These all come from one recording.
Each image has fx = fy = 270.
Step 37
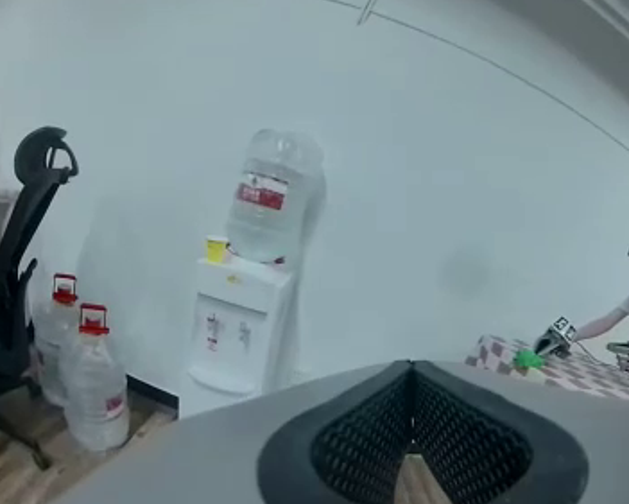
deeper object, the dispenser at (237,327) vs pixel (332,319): pixel (332,319)
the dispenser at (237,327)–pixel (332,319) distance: 41 centimeters
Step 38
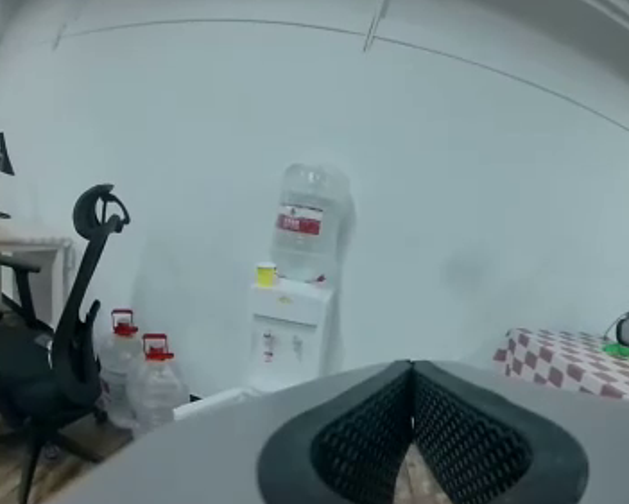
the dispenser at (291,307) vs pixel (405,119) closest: the dispenser at (291,307)
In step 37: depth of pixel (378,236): 112 centimeters
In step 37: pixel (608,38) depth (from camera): 85 centimeters
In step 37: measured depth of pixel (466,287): 110 centimeters
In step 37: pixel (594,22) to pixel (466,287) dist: 228 centimeters
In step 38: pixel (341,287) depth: 126 centimeters
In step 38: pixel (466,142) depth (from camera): 111 centimeters
